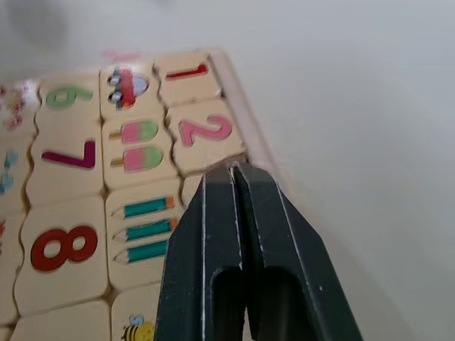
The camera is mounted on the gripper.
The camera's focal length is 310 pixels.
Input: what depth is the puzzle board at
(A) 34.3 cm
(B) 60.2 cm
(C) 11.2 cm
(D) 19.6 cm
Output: C
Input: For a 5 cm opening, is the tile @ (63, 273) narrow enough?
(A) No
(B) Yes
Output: B
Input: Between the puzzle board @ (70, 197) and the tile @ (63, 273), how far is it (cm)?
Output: 2.8 cm
